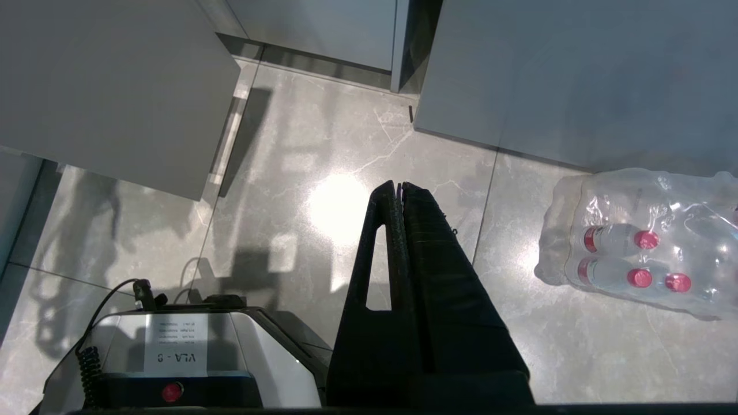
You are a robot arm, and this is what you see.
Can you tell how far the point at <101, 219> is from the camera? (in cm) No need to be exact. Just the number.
85
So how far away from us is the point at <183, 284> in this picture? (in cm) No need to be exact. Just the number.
83
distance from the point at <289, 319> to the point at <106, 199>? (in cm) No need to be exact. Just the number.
51
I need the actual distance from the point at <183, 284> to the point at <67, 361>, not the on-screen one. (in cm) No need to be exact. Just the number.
26
